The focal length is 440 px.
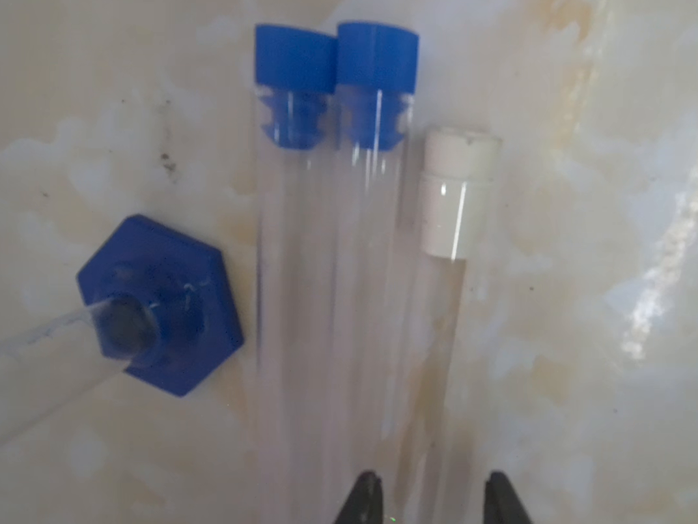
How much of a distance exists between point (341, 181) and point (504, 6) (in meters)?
0.047

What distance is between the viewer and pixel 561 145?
0.081 metres

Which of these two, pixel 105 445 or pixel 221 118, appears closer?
pixel 221 118

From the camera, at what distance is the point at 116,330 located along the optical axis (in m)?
0.112

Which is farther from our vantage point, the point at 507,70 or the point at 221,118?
the point at 221,118

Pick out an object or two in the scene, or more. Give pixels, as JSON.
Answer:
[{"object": "clear slim white-capped test tube", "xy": [457, 197]}]

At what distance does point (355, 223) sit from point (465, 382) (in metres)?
0.043

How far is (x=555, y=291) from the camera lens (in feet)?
0.292

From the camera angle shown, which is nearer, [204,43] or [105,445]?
[204,43]

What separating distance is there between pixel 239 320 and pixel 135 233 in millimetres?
31

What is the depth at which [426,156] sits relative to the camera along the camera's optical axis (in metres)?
0.090

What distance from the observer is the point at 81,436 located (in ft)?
0.475

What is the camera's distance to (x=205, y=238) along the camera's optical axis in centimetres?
11.4

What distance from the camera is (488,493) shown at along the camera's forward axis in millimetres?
84

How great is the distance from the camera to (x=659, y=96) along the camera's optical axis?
0.073 meters

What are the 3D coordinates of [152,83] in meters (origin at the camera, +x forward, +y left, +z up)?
(0.108, 0.043, 0.038)

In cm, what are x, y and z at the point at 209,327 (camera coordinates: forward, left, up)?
(11.5, 3.2, -1.5)
